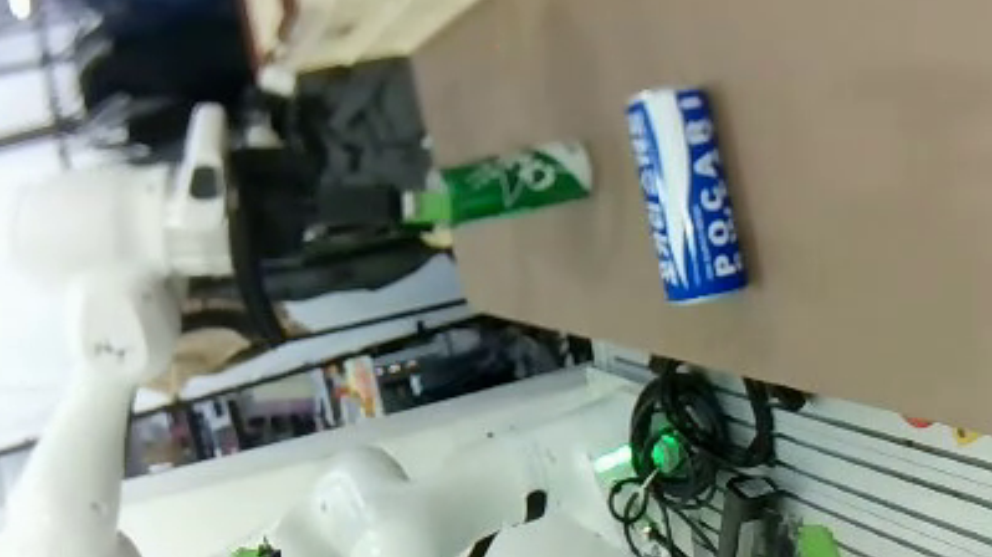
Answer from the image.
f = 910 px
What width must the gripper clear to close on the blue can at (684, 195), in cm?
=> 5.1 cm
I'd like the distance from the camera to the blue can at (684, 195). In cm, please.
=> 54.3 cm
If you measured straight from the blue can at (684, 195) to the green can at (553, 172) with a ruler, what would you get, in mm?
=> 209 mm
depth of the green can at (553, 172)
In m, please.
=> 0.737 m
